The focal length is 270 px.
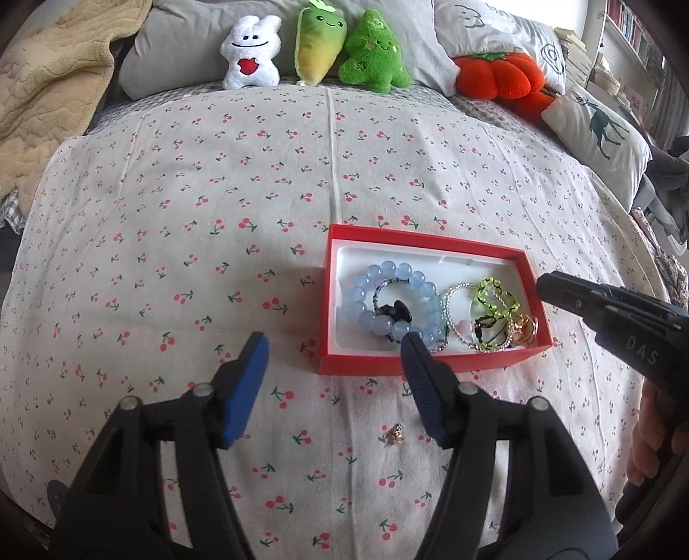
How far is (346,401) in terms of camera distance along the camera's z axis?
0.167 meters

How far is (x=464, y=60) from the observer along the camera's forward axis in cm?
53.6

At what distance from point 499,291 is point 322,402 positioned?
0.163 metres

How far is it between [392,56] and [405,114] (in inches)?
8.33

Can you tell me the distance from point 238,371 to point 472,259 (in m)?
0.190

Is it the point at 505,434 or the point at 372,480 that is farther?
the point at 372,480

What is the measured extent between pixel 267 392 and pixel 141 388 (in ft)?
0.324

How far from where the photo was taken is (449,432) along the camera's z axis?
0.060 metres

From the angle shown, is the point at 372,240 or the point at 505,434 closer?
the point at 505,434

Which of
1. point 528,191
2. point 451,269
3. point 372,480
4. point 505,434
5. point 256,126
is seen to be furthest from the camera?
point 528,191

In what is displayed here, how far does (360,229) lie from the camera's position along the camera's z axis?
0.593 feet

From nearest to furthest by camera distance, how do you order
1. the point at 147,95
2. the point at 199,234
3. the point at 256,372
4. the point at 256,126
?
the point at 256,372 < the point at 199,234 < the point at 256,126 < the point at 147,95

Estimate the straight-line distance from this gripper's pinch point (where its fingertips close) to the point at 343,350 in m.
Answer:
0.018

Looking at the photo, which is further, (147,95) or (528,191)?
(147,95)

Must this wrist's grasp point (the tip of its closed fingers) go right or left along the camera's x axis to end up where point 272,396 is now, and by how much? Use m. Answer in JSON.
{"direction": "left", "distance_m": 0.040}

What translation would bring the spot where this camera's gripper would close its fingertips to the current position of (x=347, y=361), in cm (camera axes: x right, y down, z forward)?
(0.8, 1.5, 0.9)

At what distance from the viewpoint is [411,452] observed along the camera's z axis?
0.490 feet

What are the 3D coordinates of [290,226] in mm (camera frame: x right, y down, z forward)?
(-38, -40, 238)

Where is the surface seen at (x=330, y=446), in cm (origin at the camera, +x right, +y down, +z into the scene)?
(-0.1, 11.5, 14.7)

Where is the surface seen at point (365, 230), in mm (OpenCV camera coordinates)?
(22, -28, 182)

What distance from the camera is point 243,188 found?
263 mm

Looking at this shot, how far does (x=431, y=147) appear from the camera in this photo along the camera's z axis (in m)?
0.315

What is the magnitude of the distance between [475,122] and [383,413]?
48.6 centimetres

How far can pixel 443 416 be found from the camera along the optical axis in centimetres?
6.6

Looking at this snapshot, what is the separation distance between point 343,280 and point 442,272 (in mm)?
80

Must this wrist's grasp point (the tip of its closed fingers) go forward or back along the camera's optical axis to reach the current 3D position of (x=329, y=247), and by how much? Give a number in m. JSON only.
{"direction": "forward", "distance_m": 0.039}

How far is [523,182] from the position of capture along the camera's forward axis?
334mm
